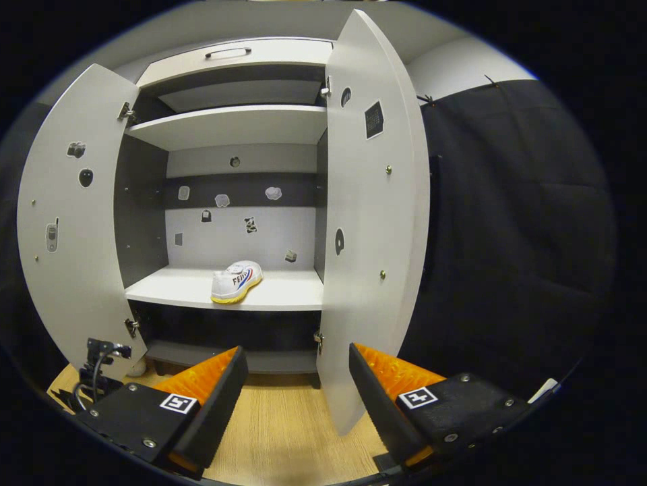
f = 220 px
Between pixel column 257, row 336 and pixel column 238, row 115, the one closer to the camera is pixel column 238, row 115.
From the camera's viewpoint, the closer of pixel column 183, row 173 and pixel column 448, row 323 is pixel column 183, row 173.
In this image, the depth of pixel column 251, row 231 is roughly 638 mm.
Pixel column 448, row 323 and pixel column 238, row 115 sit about 1039 mm from each other.
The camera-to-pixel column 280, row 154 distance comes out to 616 mm.
